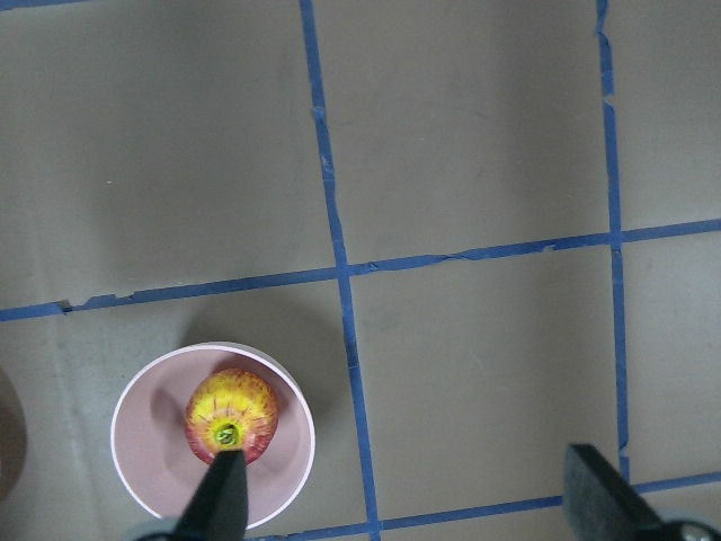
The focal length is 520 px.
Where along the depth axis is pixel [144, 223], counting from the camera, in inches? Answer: about 16.7 inches
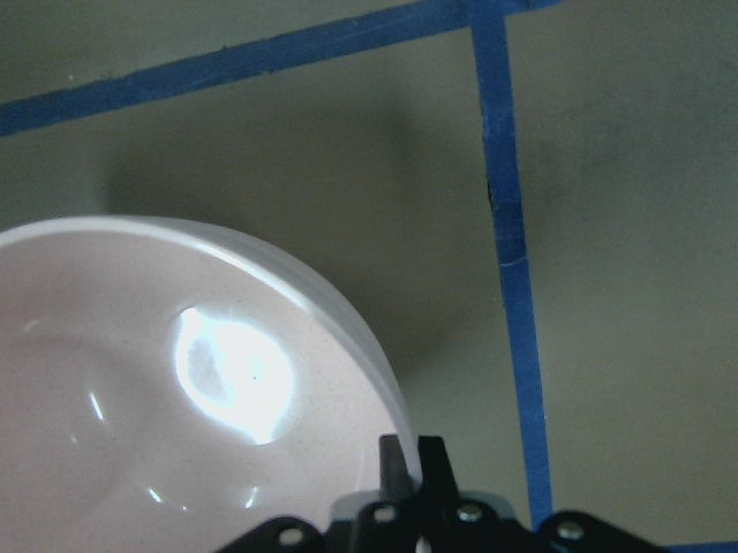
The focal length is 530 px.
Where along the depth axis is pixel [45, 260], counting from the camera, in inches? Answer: about 6.4 inches
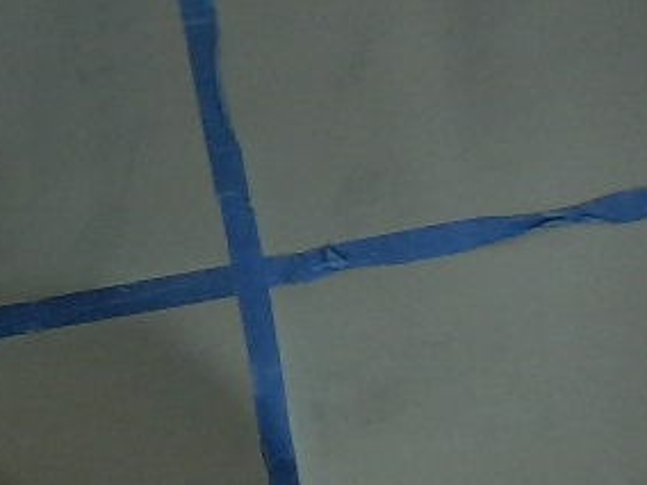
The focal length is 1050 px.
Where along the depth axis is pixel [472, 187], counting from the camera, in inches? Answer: about 13.4 inches
